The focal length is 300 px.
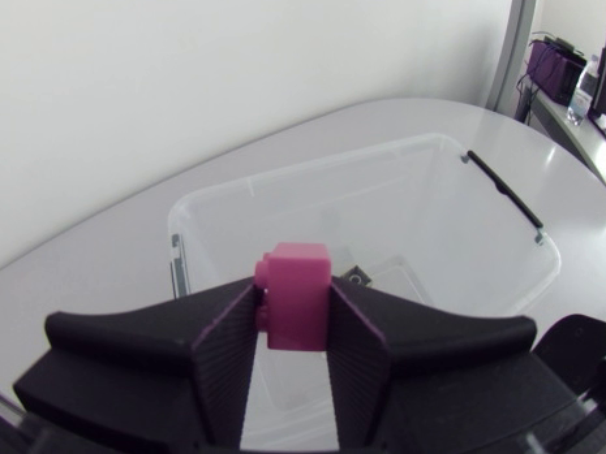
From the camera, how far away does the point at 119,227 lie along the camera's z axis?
1.407ft

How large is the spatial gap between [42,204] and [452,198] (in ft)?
2.03

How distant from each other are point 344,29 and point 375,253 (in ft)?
1.51

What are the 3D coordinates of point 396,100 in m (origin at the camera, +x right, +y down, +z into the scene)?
(0.245, -0.320, 0.683)

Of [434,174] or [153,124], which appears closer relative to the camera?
[434,174]

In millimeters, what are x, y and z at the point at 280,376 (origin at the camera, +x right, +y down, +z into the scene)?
(-23, 165, 295)

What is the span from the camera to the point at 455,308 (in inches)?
13.41

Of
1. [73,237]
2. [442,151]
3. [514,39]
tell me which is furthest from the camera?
[514,39]

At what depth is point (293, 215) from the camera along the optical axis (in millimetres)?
266

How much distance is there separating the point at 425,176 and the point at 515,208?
0.363 feet

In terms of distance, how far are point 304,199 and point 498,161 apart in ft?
1.69

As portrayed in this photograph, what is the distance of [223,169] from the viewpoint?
1.679ft

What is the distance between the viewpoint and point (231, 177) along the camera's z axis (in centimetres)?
49.6

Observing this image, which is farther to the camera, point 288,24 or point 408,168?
point 288,24

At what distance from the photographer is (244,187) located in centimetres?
23.1

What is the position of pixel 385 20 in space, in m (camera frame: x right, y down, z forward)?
(0.196, -0.469, 0.538)

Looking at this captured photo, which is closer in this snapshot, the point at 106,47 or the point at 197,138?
the point at 106,47

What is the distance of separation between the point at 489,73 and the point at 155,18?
134.5cm

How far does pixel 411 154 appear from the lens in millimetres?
276

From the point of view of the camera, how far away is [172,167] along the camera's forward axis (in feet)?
1.64

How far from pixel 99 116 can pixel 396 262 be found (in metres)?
0.49

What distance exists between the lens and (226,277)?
283mm

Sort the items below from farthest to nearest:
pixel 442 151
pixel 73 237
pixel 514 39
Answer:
pixel 514 39, pixel 73 237, pixel 442 151
